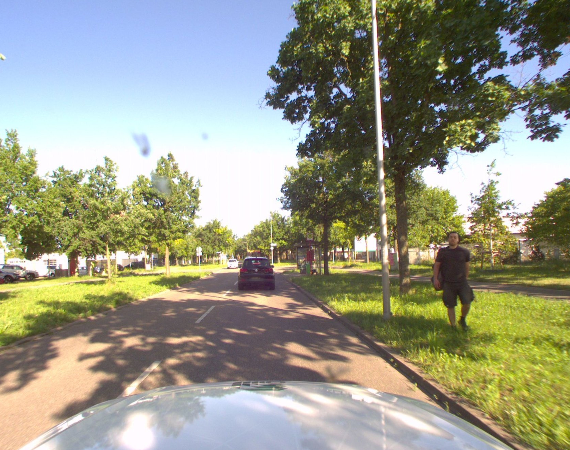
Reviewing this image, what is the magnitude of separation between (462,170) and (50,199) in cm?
2498

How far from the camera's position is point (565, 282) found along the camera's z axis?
1267 centimetres

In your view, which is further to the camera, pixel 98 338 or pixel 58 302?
pixel 58 302

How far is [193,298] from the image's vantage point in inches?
517

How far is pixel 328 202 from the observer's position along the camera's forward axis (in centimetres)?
2381

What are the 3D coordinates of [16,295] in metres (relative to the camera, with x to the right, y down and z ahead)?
(-12.34, 3.16, 13.75)

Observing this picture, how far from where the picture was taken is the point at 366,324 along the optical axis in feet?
21.7

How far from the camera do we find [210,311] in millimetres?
9343

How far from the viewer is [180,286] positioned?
798 inches

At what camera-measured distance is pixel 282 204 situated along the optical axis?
71.5 feet

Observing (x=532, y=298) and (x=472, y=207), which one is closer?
(x=532, y=298)

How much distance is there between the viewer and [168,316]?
8716 millimetres

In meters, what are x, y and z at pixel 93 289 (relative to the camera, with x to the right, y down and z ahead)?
(-10.22, 3.39, 16.41)

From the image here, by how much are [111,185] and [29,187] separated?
31.7 ft

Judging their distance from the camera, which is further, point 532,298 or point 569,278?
point 569,278

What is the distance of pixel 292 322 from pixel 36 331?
599 centimetres

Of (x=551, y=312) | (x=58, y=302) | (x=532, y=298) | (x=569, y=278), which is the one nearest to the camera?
(x=551, y=312)

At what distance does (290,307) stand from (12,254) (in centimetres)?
5291

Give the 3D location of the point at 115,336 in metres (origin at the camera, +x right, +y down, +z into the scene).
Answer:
(-3.63, 2.33, 6.53)

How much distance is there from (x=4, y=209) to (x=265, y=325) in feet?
79.7

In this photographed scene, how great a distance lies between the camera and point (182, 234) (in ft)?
94.4

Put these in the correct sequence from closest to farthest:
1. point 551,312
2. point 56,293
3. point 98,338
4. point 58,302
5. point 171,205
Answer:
1. point 98,338
2. point 551,312
3. point 58,302
4. point 56,293
5. point 171,205

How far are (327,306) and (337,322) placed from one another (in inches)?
79.6
